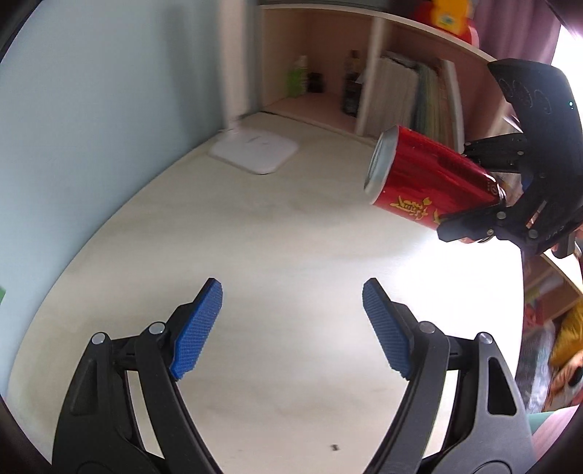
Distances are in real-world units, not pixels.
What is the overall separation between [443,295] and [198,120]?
546 millimetres

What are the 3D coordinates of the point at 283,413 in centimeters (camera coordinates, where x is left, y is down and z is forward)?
(0.8, 17.7, 16.5)

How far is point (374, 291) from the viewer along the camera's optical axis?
0.10 m

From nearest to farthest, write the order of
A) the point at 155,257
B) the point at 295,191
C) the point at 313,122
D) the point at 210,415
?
the point at 210,415 → the point at 155,257 → the point at 295,191 → the point at 313,122

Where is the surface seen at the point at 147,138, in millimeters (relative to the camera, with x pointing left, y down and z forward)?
(270, -172, 329)

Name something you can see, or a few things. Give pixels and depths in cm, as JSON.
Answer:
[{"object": "wooden bookshelf", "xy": [328, 84], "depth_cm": 58.6}, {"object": "can", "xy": [426, 182], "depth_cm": 13.4}]

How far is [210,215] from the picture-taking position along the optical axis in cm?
31.1

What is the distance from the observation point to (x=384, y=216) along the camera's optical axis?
12.80 inches

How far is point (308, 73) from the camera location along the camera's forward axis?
57.5 centimetres

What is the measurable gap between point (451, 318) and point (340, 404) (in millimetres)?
175

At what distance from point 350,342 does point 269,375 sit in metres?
0.09

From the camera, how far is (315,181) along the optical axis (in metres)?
0.37

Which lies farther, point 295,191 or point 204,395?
point 295,191

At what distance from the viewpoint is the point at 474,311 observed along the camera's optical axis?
220mm

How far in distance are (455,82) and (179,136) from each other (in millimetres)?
544

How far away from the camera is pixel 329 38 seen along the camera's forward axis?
1.520 ft

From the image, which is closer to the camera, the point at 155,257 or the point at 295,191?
the point at 155,257

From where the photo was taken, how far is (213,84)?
0.39 meters
